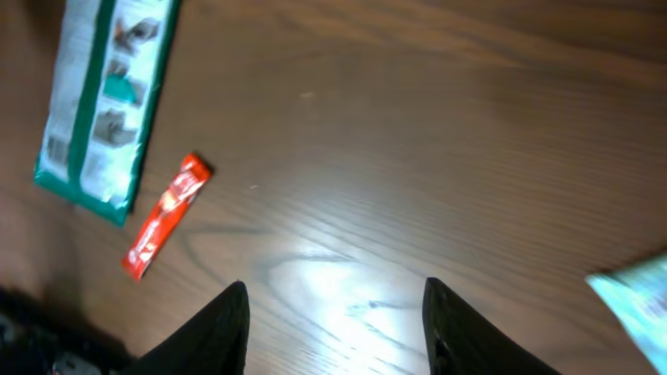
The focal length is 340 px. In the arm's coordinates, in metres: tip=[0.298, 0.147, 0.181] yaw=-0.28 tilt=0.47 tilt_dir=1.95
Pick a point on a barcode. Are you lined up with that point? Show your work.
Barcode: at (56, 146)
Spot straight below the gripper: (400, 214)
Gap right in the image ~ -0.367 m
Gap up in the image ~ 0.058 m
Image right, in the arm's axes = (cos(yaw), sin(yaw)) = (cos(-0.28), sin(-0.28)) = (0.961, -0.276)
Image up, in the arm's axes = (-sin(yaw), cos(yaw)) = (0.276, 0.961)
Move = gap right * image right + gap up * image up = -0.367 * (0.961, -0.276) + 0.058 * (0.276, 0.961) = (-0.337, 0.157) m
Target = tip + move = (0.298, 0.147) + (-0.337, 0.157) = (-0.039, 0.304) m
Length of the move = sqrt((-0.337)**2 + 0.157**2) = 0.372 m
Lined up (within 0.02 m)? 0.372 >= 0.02, so no
